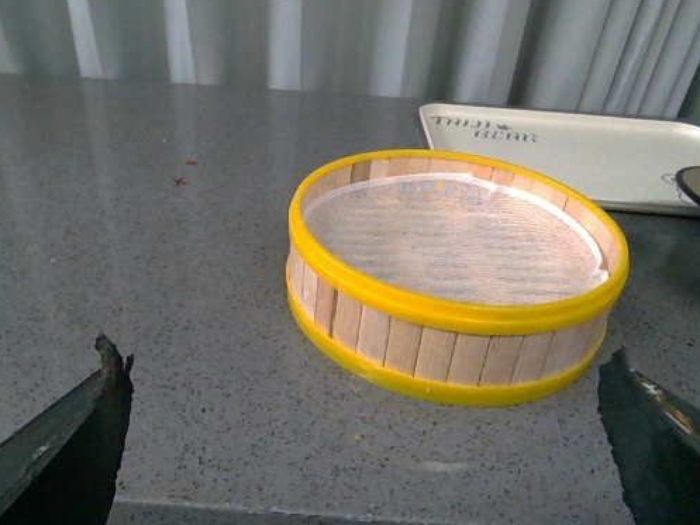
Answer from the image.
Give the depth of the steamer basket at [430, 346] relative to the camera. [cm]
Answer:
About 29.8 cm
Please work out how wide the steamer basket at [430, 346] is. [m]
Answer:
About 0.187 m
